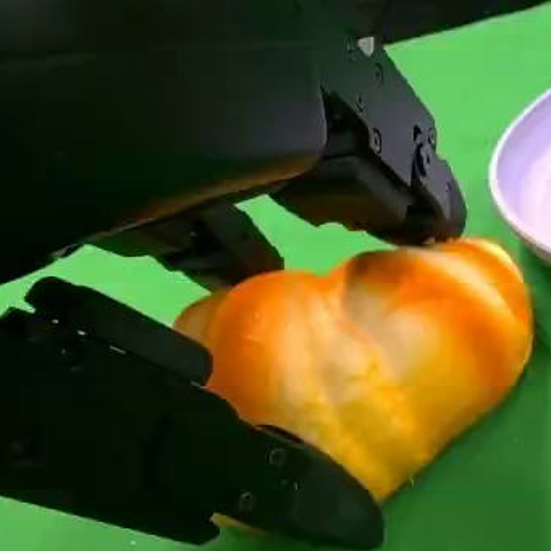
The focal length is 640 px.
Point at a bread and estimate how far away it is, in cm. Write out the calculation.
Location: (370, 351)
Opposite edges: (333, 270), (434, 458)
Apparent size = √((434 − 333)² + (458 − 270)²) = 213 px
Actual size ≈ 5.0 cm
Distance from the camera = focal length × actual size / apparent size = 640 × 5.0 / 213 = 15.0 cm
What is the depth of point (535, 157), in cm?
21.6
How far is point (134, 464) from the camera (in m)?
0.10
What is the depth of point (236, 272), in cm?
16.6
